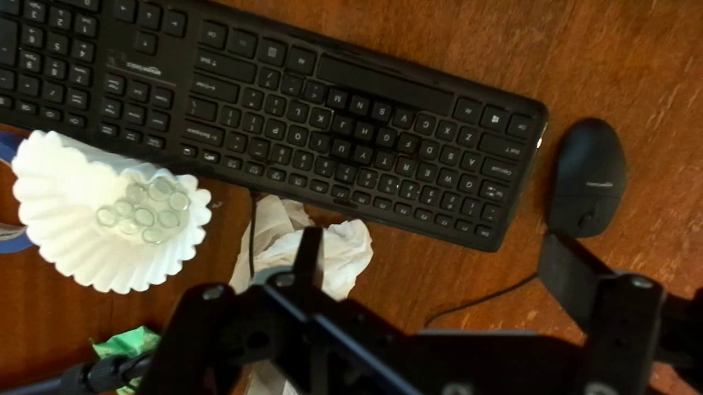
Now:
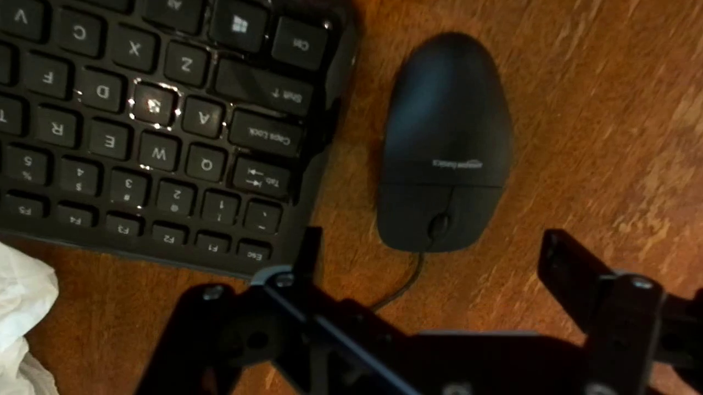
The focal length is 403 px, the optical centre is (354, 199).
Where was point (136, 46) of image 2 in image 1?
[448, 129]
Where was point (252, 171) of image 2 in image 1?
[490, 188]
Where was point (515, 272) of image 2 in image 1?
[624, 256]
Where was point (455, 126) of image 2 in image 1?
[598, 165]
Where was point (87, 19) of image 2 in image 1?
[429, 119]
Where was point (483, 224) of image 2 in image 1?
[609, 219]
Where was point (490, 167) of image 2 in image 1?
[616, 186]
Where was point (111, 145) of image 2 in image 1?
[427, 174]
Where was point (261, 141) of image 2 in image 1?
[496, 173]
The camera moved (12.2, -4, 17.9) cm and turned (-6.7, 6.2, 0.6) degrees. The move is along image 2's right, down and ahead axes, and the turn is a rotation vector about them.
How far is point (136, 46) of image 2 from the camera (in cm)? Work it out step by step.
Same point in image 1: (448, 129)
Lens distortion: small
With the camera's turn undone = (448, 129) rotated by (6.7, -6.2, -0.6) degrees = (404, 80)
Disparity in x = 404 - 136 = 268 px
Pixels from centre = 404 - 354 = 50 px
Depth = (focal length * move right - pixels from centre * move ahead) / disparity = (403 * 12.2 - 50 * 17.9) / 268 = (4916.6 - 895) / 268 = 4021.6 / 268 = 15.0 cm
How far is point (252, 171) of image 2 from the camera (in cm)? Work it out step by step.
Same point in image 1: (490, 188)
Lens distortion: small
With the camera's turn undone = (490, 188) rotated by (6.7, -6.2, -0.6) degrees = (444, 140)
Disparity in x = 444 - 252 = 192 px
Pixels from centre = 444 - 354 = 90 px
Depth = (focal length * move right - pixels from centre * move ahead) / disparity = (403 * 12.2 - 90 * 17.9) / 192 = (4916.6 - 1611) / 192 = 3305.6 / 192 = 17.2 cm
